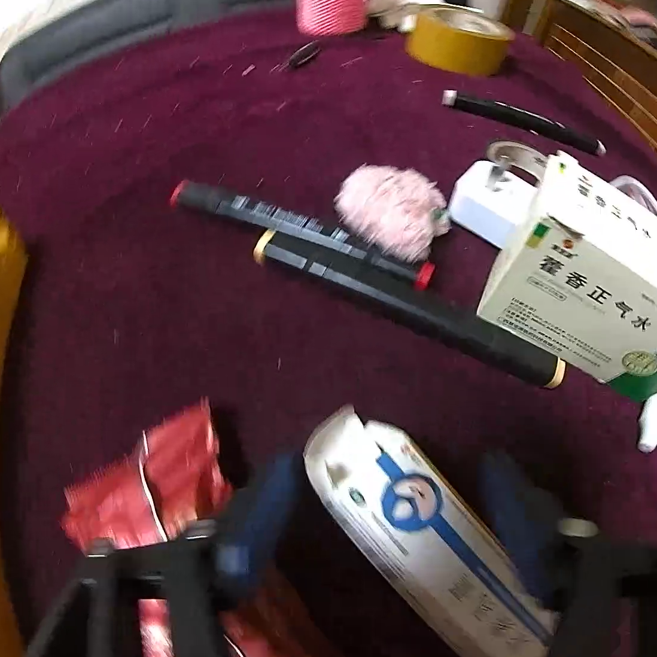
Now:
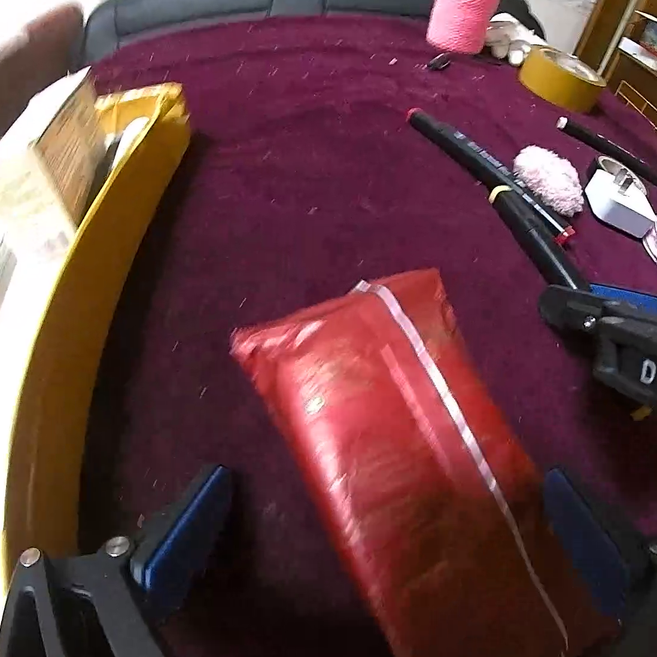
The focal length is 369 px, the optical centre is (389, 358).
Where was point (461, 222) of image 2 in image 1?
[271, 307]
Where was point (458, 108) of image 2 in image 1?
[308, 117]
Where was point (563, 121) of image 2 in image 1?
[450, 95]
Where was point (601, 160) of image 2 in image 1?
[490, 144]
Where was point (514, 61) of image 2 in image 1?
[405, 28]
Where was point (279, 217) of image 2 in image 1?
[94, 352]
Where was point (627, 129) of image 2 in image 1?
[548, 84]
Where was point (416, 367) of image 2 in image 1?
hidden
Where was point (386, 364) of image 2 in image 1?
hidden
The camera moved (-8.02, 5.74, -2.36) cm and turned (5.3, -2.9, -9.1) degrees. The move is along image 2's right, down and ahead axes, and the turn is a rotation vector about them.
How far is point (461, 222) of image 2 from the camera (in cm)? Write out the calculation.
Match in image 1: (271, 307)
Lens distortion: too large to triangulate
Depth by eye ≈ 18.5 cm
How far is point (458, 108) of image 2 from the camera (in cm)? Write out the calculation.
Match in image 1: (308, 117)
Lens distortion: too large to triangulate
Depth by eye ≈ 26.0 cm
